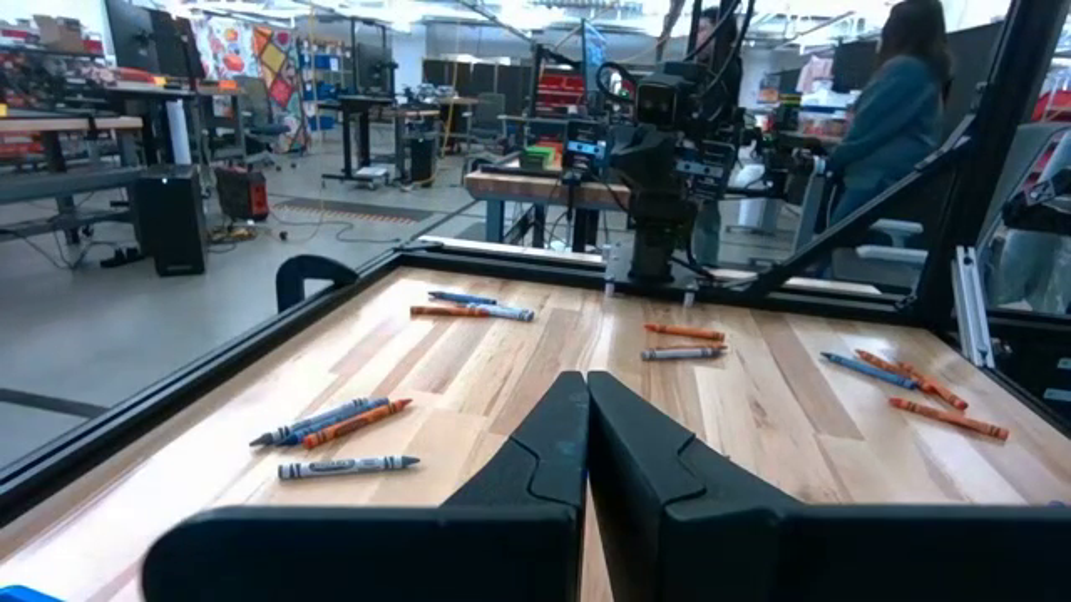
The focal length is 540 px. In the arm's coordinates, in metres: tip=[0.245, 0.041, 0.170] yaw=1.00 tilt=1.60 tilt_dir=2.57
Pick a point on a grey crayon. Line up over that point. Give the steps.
Grey crayon: at (389, 462)
Where the gripper would land: below the picture
Error right in the picture ≈ -0.105 m
Error up in the picture ≈ 0.224 m
Picture right, in the arm's axes = (cos(yaw), sin(yaw)) = (cos(1.00), sin(1.00)) = (0.540, 0.841)
Picture up, in the arm's axes = (-sin(yaw), cos(yaw)) = (-0.841, 0.540)
Move = error right × picture right + error up × picture up = -0.105 × (0.540, 0.841) + 0.224 × (-0.841, 0.540) = (-0.245, 0.033) m
New position = tip + move = (0.245, 0.041) + (-0.245, 0.033) = (0.000, 0.074) m
Length of the move = √((-0.245)² + 0.033²) = 0.247 m
Lined up to begin with (within 0.02 m)? 0.247 ≥ 0.02, so no
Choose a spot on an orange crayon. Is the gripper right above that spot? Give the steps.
Orange crayon: at (340, 428)
Where the gripper would land: below the picture
Error right in the picture ≈ -0.152 m
Error up in the picture ≈ 0.260 m
Picture right, in the arm's axes = (cos(yaw), sin(yaw)) = (cos(1.00), sin(1.00)) = (0.540, 0.841)
Picture up, in the arm's axes = (-sin(yaw), cos(yaw)) = (-0.841, 0.540)
Move = error right × picture right + error up × picture up = -0.152 × (0.540, 0.841) + 0.260 × (-0.841, 0.540) = (-0.301, 0.013) m
New position = tip + move = (0.245, 0.041) + (-0.301, 0.013) = (-0.056, 0.054) m
Length of the move = √((-0.301)² + 0.013²) = 0.301 m
Lined up (within 0.02 m)? 0.301 ≥ 0.02, so no
